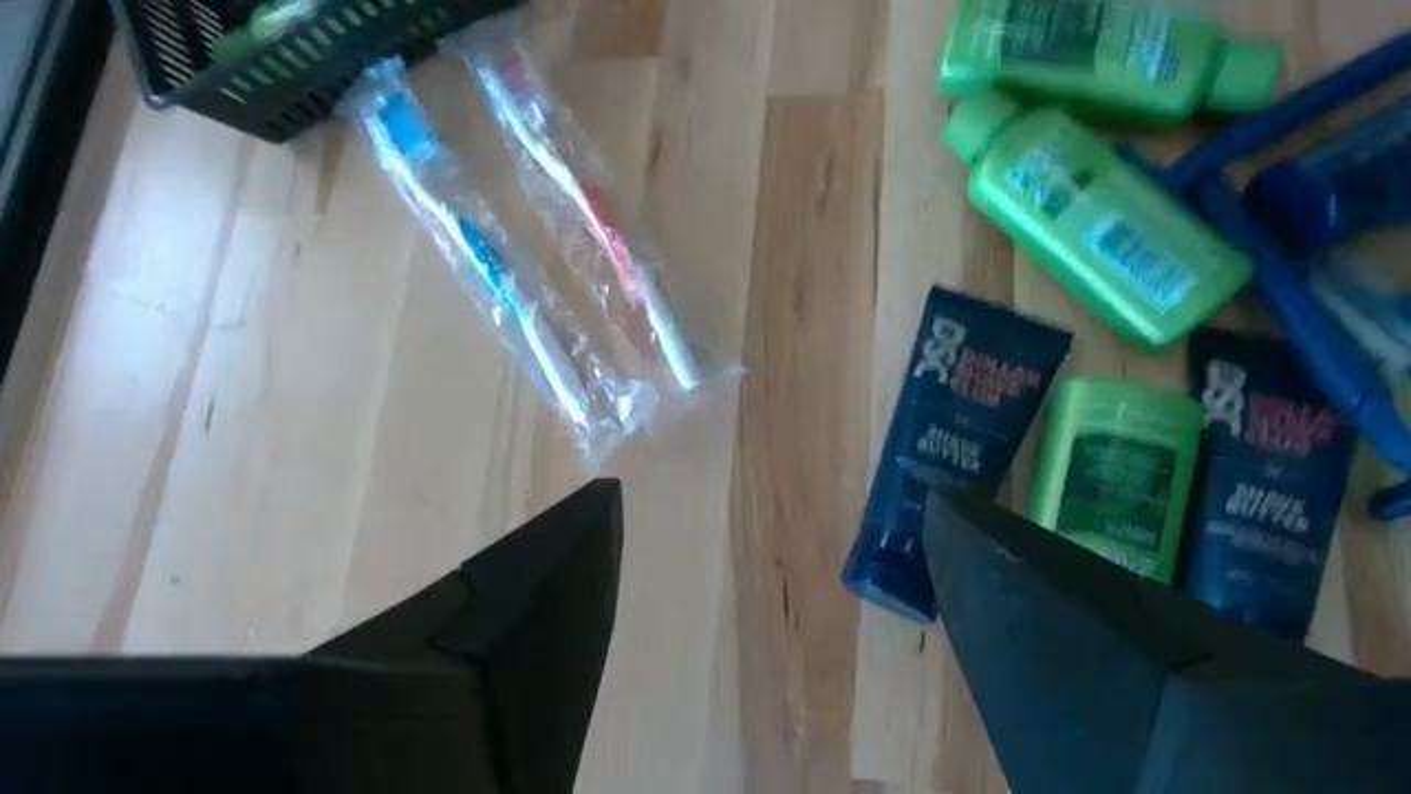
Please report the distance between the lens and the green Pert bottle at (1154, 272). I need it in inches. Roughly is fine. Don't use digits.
eight inches
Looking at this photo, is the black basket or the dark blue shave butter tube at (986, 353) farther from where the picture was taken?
the black basket
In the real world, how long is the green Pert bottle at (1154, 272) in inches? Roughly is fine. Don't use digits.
four inches
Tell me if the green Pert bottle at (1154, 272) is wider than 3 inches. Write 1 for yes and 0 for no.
0
